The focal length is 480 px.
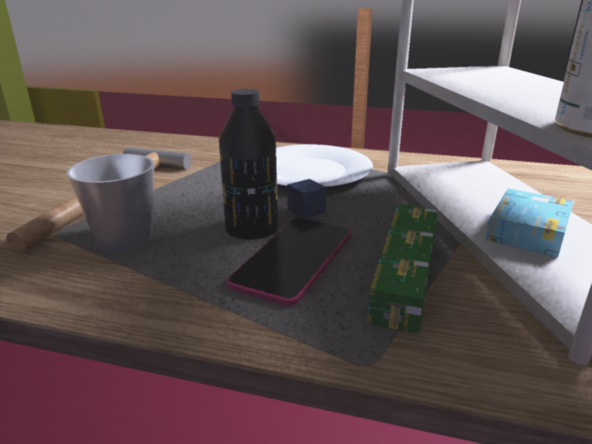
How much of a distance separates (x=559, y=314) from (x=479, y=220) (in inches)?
7.05

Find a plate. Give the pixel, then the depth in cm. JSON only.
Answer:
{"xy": [320, 164], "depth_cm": 77.8}

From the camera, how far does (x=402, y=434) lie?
4.583 ft

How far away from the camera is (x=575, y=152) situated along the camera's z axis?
36.6 centimetres

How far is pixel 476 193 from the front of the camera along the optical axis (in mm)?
643

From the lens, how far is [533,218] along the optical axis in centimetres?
50.9

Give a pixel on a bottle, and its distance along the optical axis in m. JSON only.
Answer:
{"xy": [249, 169], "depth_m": 0.522}

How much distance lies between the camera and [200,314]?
0.44 metres

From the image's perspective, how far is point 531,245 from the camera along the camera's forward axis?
502 millimetres

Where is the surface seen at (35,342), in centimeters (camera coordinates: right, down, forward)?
(-23.5, 10.8, 43.3)

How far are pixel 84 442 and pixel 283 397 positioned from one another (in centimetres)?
126.2

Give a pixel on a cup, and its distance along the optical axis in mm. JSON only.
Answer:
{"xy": [116, 200], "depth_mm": 504}

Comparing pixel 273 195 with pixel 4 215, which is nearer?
pixel 273 195

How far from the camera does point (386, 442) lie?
4.496ft

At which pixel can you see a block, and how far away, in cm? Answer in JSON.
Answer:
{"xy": [306, 197], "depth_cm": 59.8}

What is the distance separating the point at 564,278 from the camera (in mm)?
459

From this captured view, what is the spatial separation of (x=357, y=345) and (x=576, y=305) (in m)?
0.20

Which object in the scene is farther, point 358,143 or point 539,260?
point 358,143

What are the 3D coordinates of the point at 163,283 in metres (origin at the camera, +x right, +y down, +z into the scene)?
(-0.132, 0.061, 0.481)

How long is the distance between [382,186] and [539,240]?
0.824 ft

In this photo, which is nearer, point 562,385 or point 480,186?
point 562,385
